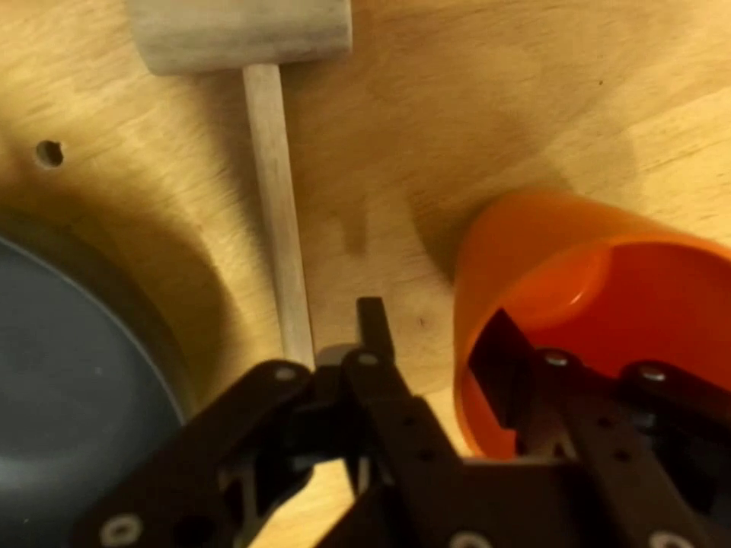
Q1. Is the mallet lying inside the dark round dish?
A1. No, it's outside it.

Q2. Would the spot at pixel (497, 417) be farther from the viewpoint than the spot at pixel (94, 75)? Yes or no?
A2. No.

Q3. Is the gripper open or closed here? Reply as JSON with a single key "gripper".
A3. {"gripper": "open"}

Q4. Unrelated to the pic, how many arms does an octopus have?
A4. An octopus has eight arms.

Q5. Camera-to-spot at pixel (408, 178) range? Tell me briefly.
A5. Maybe 213 mm.

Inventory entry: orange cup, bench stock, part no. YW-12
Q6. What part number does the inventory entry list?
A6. The listed part number is YW-12.

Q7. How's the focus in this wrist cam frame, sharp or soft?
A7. A bit soft and blurry.

